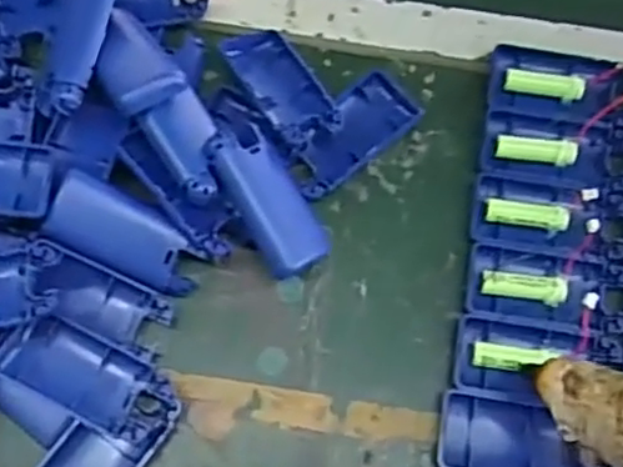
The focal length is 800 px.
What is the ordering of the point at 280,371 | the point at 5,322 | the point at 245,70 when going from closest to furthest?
1. the point at 5,322
2. the point at 280,371
3. the point at 245,70

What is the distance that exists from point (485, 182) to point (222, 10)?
20.7 centimetres

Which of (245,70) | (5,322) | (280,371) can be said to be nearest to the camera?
(5,322)

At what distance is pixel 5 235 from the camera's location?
1.573 feet

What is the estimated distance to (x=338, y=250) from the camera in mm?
489

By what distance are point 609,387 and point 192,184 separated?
0.242m

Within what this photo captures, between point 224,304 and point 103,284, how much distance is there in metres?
0.072

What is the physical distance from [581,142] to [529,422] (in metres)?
0.181

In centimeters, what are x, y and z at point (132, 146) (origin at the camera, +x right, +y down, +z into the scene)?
(-10.6, -5.1, 47.3)

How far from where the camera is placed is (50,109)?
477 mm

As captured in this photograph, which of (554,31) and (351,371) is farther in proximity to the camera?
(554,31)

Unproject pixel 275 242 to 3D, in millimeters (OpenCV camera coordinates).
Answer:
(-21, 5, 455)

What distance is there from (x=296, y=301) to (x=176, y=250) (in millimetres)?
77

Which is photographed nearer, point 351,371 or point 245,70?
point 351,371

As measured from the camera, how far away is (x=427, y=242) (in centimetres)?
49.7

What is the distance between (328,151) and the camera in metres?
0.502

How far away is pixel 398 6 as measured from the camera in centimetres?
54.0

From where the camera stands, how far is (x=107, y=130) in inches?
18.89

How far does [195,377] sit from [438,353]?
142mm

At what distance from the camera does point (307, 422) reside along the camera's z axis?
1.506ft

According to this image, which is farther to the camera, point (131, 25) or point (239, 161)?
point (131, 25)

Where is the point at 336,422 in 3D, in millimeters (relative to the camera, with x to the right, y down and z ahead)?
(14, 108, 459)

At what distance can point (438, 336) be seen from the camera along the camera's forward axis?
0.474 meters
